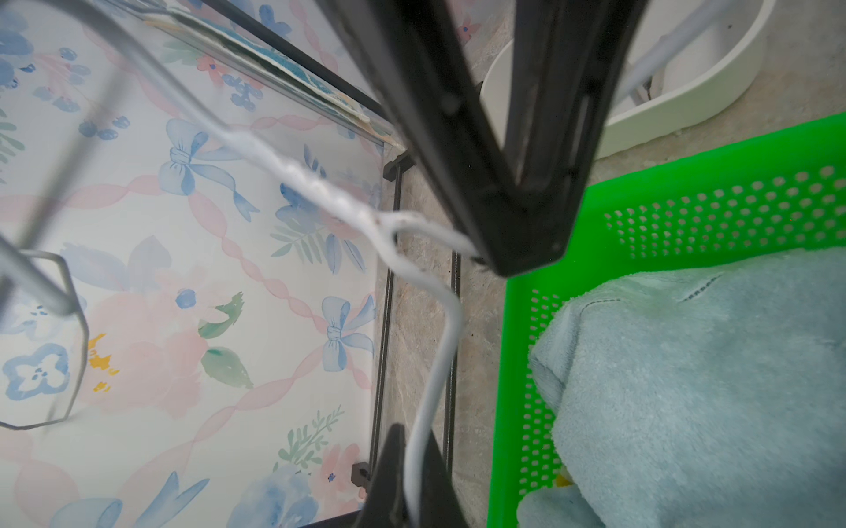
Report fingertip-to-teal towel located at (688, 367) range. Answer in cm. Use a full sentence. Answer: The teal towel located at (688, 367) lies roughly 14.2 cm from the fingertips.
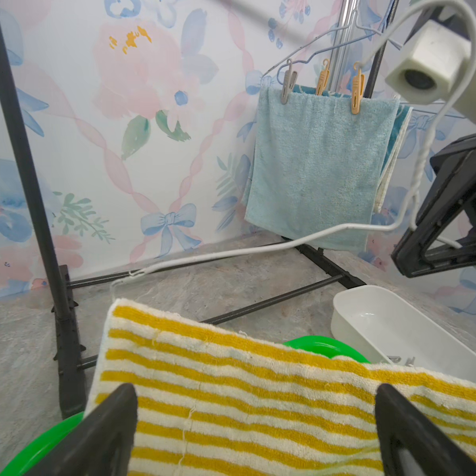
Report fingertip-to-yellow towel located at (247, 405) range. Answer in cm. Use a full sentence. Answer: The yellow towel lies roughly 8.4 cm from the fingertips.
